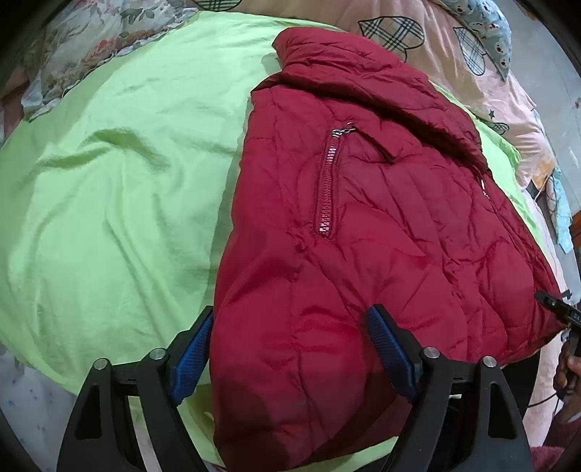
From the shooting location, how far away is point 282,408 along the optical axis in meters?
0.08

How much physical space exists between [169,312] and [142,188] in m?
0.11

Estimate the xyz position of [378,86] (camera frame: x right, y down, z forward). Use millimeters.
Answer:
(112, -203, 229)

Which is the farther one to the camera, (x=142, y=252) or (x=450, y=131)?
(x=450, y=131)

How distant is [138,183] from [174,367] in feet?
0.54

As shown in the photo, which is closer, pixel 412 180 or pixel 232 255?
pixel 232 255

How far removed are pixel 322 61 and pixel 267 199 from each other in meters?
0.24

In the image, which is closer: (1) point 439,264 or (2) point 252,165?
(2) point 252,165

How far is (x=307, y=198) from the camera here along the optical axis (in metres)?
0.15

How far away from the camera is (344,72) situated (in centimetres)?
22.5

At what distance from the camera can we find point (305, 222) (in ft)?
0.45

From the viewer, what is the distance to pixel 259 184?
0.13 meters

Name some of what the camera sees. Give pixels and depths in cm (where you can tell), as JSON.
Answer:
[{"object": "floral pillow", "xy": [90, 47]}, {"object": "light green sheet", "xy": [108, 200], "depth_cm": 14.8}, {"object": "dark red quilted jacket", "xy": [363, 217], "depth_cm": 15.4}]

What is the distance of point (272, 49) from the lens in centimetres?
31.9

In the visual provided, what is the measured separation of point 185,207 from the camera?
0.16m

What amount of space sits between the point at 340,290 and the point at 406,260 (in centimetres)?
5.3

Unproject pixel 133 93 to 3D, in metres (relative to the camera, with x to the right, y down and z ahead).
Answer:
(-0.212, -0.200, 0.197)

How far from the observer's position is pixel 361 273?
0.12m
